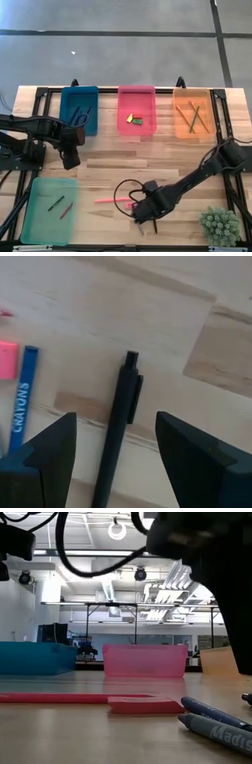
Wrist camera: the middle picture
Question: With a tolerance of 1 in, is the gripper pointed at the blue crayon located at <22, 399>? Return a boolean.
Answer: false

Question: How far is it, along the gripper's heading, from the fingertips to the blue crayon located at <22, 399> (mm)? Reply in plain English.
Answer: For the fingertips to be even with the blue crayon located at <22, 399>, the arm must advance 21 mm.

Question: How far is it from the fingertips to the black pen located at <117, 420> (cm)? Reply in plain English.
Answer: The separation between the fingertips and the black pen located at <117, 420> measures 2.0 cm.

